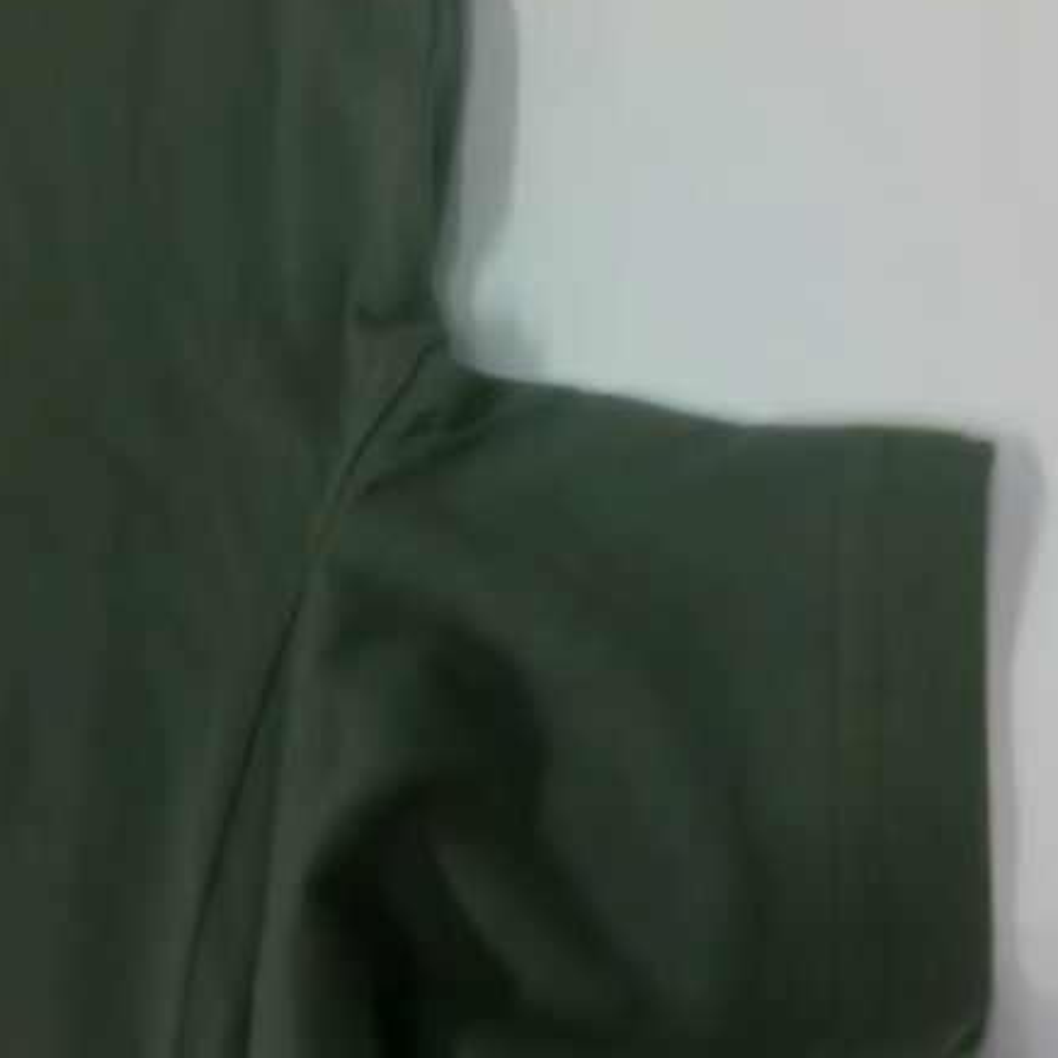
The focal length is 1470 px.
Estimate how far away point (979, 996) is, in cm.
20.4
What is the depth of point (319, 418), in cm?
27.5
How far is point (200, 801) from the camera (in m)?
0.258
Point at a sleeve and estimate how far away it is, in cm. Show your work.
Location: (634, 785)
Edges: (281, 708), (983, 711)
Size in the image = sqrt((983 - 281)**2 + (711 - 708)**2) = 702 px
True size ~ 11.1 cm
Distance from the camera = focal length * true size / size in the image = 1470 * 11.1 / 702 = 23.2 cm
